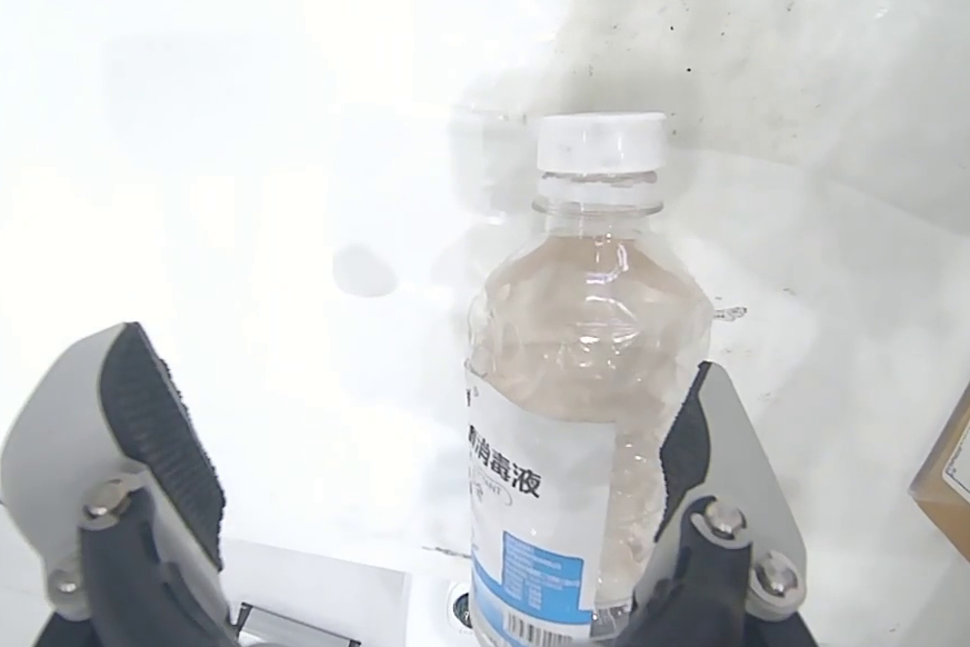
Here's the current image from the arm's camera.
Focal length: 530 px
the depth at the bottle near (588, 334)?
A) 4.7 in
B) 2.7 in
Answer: A
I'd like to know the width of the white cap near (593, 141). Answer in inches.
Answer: 0.5 in.
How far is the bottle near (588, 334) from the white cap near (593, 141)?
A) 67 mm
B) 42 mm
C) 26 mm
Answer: B
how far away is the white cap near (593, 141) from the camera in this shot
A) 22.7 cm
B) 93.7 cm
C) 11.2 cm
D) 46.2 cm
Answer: C
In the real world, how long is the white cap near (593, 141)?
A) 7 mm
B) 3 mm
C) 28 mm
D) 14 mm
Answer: C
